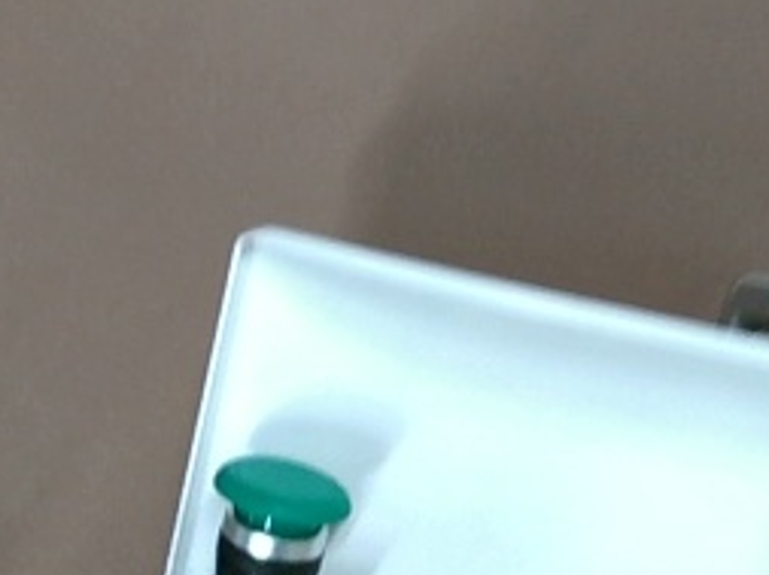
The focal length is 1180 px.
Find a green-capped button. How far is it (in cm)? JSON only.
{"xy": [287, 500], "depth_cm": 30.6}
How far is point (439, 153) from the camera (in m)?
0.418
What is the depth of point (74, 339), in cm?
42.1
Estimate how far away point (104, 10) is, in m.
0.416
